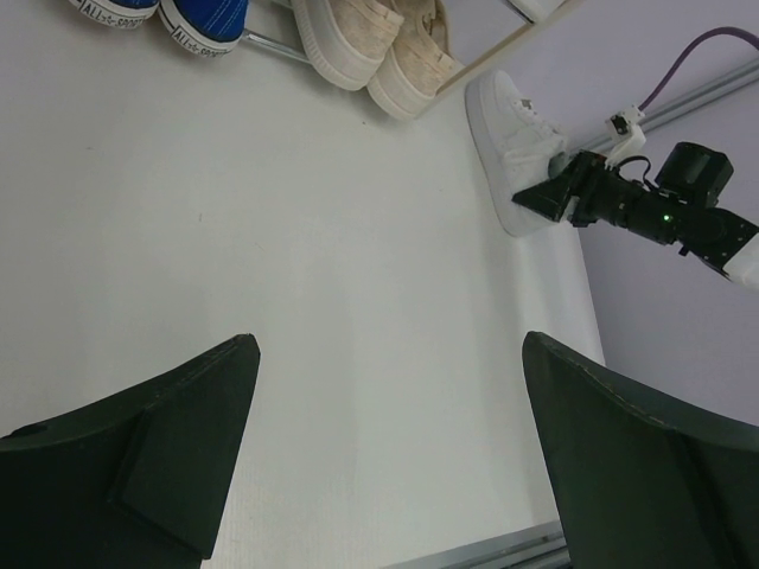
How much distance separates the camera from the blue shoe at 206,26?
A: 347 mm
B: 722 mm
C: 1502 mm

A: 347 mm

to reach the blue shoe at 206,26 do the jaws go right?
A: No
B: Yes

A: No

